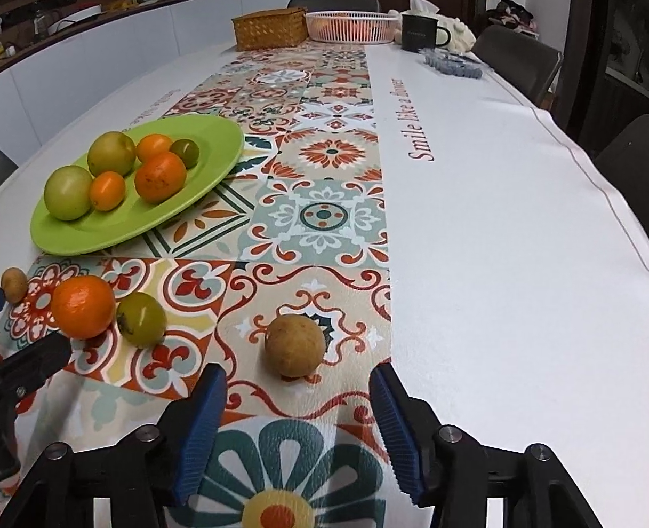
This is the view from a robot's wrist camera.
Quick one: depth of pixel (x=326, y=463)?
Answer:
119 mm.
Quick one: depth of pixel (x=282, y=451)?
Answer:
123 mm.
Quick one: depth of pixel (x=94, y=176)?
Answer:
250 mm.
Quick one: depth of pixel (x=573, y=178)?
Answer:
279 mm.
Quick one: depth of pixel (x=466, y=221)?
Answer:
222 mm.
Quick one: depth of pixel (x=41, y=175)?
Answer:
326 mm.
